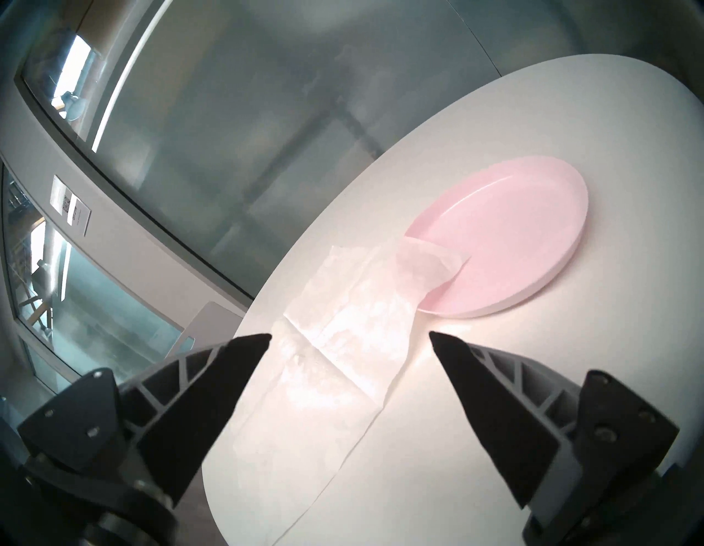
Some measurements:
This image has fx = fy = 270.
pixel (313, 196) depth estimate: 100.2 cm
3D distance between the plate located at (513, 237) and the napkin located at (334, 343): 21.2 cm
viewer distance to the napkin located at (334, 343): 30.4 cm
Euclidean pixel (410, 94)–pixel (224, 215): 84.0 cm
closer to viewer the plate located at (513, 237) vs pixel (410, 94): The plate located at (513, 237)
